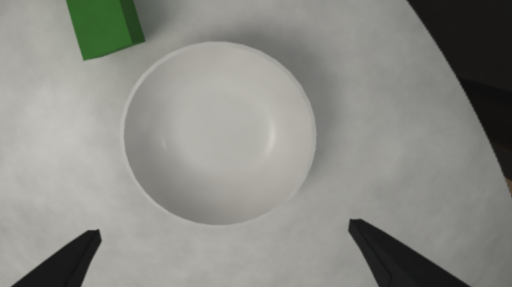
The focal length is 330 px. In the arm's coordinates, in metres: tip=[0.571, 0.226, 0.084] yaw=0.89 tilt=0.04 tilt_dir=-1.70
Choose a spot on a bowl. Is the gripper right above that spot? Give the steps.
Bowl: pixel (218, 135)
Where the gripper would land: (226, 129)
Offset right in the image ≈ -0.008 m
Offset up in the image ≈ -0.005 m
Image right, in the arm's axes = (cos(yaw), sin(yaw)) = (cos(0.89), sin(0.89)) = (0.629, 0.777)
Image up, in the arm's axes = (-sin(yaw), cos(yaw)) = (-0.777, 0.629)
Move = offset right × image right + offset up × image up = -0.008 × (0.629, 0.777) + (-0.005) × (-0.777, 0.629) = (-0.001, -0.009) m
Target = tip + move = (0.571, 0.226) + (-0.001, -0.009) = (0.570, 0.217) m
Distance to move = √((-0.001)² + (-0.009)²) = 0.009 m
Lined up (within 0.02 m)? 0.009 < 0.02, so yes
